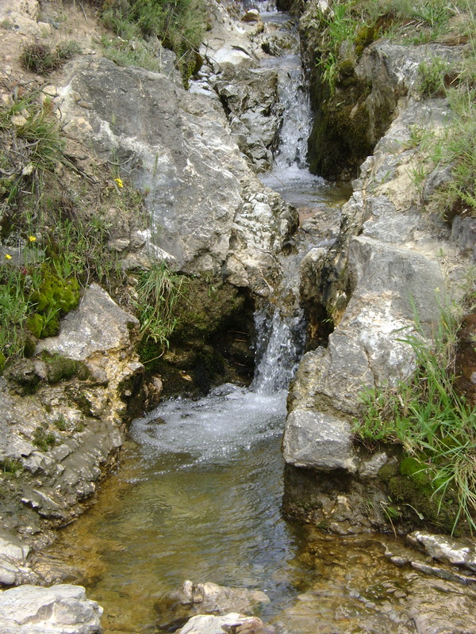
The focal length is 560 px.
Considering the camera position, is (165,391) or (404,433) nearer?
(404,433)

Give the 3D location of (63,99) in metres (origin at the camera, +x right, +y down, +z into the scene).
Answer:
(-1.72, -2.15, 5.48)

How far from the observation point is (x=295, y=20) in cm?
1041

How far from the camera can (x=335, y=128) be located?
7793 millimetres

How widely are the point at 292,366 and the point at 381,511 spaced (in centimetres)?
230

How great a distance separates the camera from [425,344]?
3578mm

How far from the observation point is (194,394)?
541cm

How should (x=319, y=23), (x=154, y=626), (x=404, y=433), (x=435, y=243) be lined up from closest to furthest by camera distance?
(x=154, y=626)
(x=404, y=433)
(x=435, y=243)
(x=319, y=23)

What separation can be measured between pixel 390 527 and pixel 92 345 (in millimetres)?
2614

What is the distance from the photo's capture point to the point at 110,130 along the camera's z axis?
18.1 ft

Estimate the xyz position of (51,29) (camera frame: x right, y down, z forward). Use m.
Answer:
(-2.07, -3.20, 6.19)

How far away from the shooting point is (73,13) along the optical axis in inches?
258

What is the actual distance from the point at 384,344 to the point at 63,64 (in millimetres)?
4505

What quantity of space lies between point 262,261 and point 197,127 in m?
1.68

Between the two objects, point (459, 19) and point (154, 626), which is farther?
point (459, 19)

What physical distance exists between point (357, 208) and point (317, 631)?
3398 millimetres

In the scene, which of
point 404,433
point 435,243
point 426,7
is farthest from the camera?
point 426,7

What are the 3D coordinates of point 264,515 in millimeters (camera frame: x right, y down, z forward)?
(176, 1313, 3678)

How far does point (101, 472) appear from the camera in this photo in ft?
13.3

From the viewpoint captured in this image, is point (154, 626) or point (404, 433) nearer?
point (154, 626)

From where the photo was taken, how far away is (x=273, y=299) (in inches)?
220

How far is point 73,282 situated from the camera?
15.4 ft

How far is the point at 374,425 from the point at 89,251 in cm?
289
